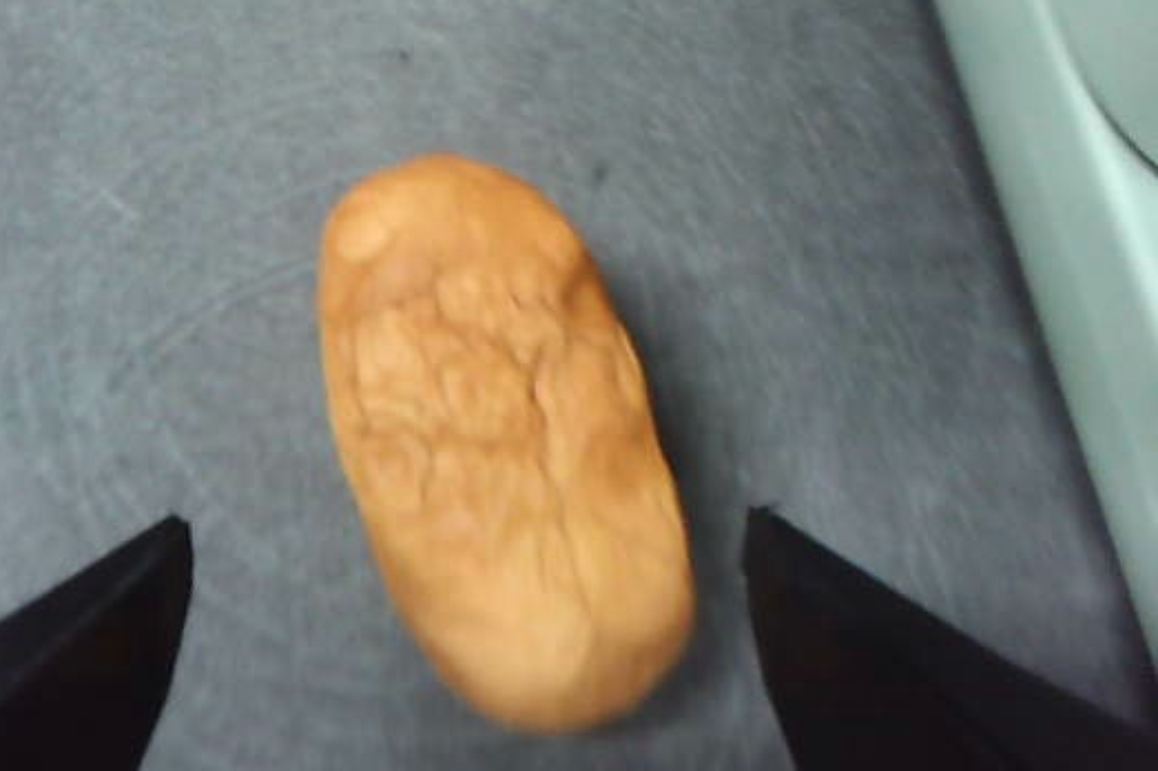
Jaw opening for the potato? Looks like 1.9 inches.
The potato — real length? I'd say 3.7 inches.
